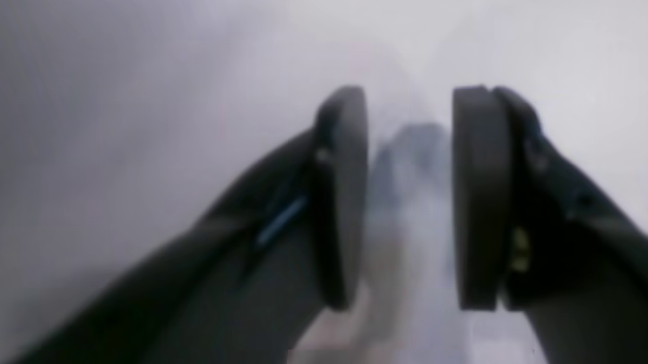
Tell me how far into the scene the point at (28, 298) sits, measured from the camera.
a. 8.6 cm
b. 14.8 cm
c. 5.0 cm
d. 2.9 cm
b

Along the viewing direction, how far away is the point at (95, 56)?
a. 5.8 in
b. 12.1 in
a

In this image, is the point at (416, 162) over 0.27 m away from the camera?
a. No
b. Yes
a

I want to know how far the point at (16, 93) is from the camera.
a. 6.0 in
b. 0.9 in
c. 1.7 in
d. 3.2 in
a

